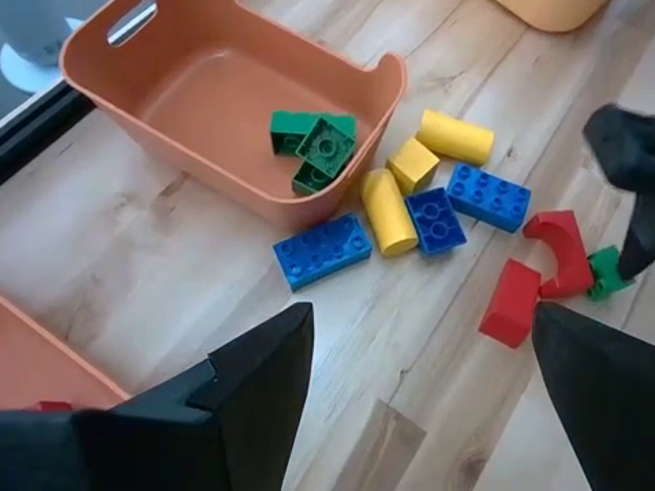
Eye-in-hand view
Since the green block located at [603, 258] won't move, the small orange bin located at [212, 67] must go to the right in the image to meet it.
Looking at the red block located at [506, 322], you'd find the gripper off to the left in this shot.
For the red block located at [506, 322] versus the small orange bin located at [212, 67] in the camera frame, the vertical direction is down.
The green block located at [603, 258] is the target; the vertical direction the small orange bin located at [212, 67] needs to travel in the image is down.
